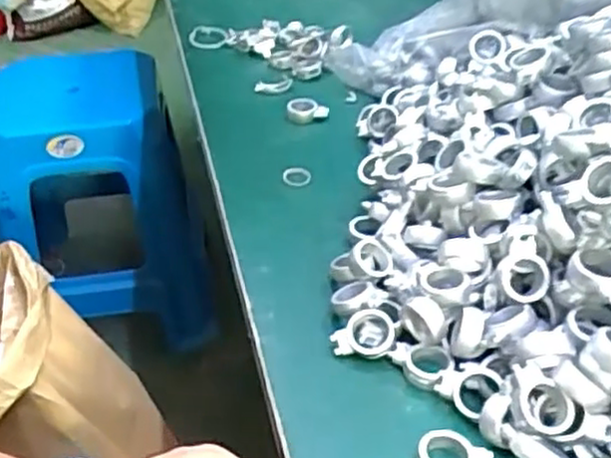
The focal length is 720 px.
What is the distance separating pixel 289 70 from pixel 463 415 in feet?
1.366

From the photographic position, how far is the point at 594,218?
372mm

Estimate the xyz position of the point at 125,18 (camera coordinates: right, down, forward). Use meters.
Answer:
(-0.645, -0.751, 2.541)

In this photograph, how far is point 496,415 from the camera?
35.1 centimetres

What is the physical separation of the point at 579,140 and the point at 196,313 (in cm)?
98.2

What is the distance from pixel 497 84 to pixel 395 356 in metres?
0.198

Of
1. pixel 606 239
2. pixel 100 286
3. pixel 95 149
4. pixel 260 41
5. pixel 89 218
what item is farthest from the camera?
pixel 89 218

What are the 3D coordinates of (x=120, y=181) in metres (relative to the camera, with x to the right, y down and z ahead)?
(-0.414, -0.106, 1.580)

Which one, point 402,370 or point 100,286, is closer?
point 402,370

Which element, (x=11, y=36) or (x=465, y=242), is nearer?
(x=465, y=242)

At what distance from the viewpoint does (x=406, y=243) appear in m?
0.441

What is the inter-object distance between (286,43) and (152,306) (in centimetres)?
67.7

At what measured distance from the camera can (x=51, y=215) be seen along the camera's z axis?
5.355 ft

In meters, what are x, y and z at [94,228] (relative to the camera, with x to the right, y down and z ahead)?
(-0.487, -0.001, 1.621)

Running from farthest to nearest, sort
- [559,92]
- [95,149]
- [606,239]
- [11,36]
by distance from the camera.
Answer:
1. [11,36]
2. [95,149]
3. [559,92]
4. [606,239]

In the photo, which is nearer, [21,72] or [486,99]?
[486,99]

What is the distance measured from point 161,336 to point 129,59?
0.517 m

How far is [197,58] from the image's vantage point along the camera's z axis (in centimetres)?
75.5

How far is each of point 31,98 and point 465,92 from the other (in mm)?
904

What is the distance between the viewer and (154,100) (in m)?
1.246

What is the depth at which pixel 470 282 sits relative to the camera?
0.409 meters

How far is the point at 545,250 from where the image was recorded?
409mm

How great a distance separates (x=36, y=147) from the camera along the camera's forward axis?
3.681ft
